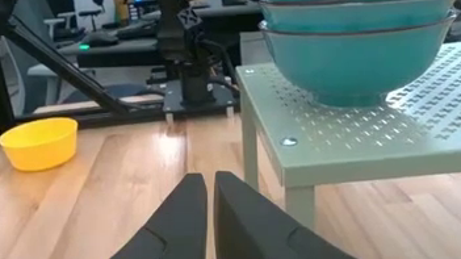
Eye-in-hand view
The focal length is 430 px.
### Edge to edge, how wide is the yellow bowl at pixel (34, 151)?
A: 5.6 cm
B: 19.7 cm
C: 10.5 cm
C

